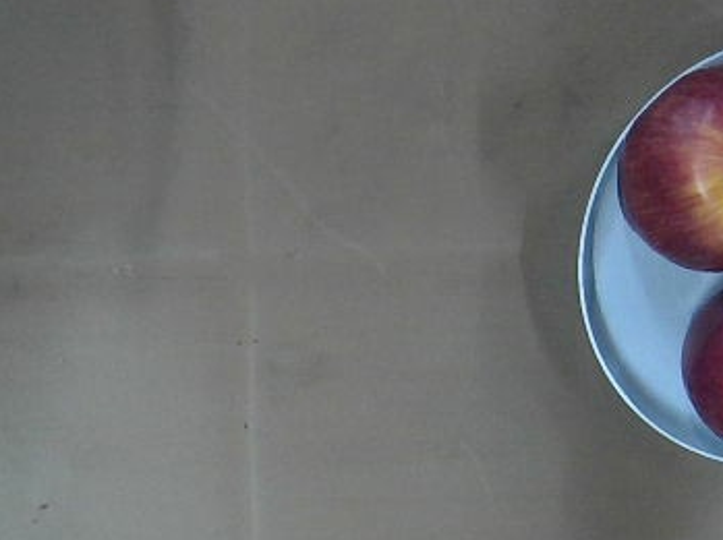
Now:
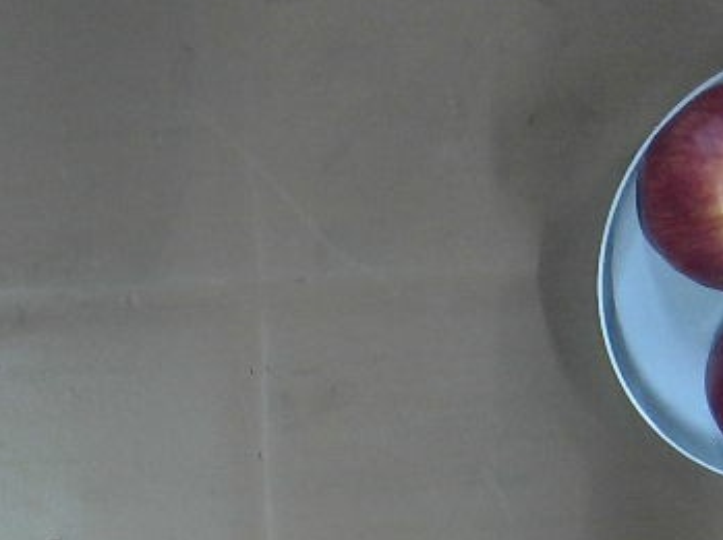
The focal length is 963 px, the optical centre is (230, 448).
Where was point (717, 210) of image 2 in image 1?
[693, 188]
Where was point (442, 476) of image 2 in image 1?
[424, 451]
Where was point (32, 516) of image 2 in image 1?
[21, 480]
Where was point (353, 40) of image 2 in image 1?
[345, 21]
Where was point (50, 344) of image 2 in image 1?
[44, 311]
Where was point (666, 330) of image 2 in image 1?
[644, 311]
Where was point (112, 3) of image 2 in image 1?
out of view
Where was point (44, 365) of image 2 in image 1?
[37, 331]
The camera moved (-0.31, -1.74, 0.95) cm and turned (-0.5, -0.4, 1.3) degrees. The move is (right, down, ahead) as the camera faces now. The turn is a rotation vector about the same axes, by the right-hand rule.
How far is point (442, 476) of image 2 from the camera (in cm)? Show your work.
Same point in image 1: (424, 451)
Lens distortion: small
Corrected for the turn = (424, 451) rotated by (0.5, 0.4, -1.3) degrees = (431, 438)
Shift in y = 438 − 476 = -38 px
Pixels from centre = 438 − 448 = -10 px
Depth = (focal length × move down − pixels from centre × move ahead) ÷ shift = (963 × (-1.74) − (-10) × 0.95) ÷ (-38) = (-1675.62 − (-9.5)) ÷ (-38) = -1666.12 ÷ (-38) = 43.8 cm
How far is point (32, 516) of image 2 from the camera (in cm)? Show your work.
Same point in image 1: (21, 480)
Lens distortion: small
Corrected for the turn = (21, 480) rotated by (0.5, 0.4, -1.3) degrees = (29, 476)
Shift in y = 476 − 516 = -40 px
Pixels from centre = 476 − 448 = 28 px
Depth = (focal length × move down − pixels from centre × move ahead) ÷ shift = (963 × (-1.74) − 28 × 0.95) ÷ (-40) = (-1675.62 − 26.6) ÷ (-40) = -1702.22 ÷ (-40) = 42.6 cm
